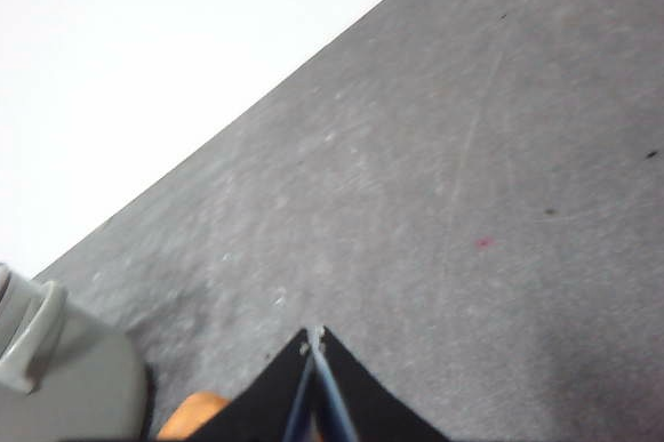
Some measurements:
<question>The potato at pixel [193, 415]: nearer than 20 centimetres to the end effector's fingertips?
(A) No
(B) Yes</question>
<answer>B</answer>
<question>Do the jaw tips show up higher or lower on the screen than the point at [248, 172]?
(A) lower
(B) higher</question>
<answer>A</answer>
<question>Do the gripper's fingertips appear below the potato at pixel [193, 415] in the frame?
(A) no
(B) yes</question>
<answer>A</answer>
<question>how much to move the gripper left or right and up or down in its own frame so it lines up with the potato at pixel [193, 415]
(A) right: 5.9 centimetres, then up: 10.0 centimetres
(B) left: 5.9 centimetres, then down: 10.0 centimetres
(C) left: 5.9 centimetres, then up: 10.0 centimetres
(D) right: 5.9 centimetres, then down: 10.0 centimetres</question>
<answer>B</answer>
